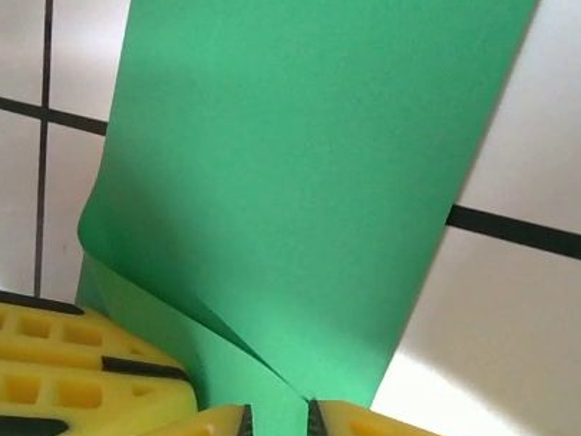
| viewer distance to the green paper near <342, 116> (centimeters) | 11.1 |
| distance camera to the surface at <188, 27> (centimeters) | 13.1 |
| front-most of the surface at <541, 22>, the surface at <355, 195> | surface at <541, 22> |
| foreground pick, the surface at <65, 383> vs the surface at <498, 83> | surface at <498, 83> |
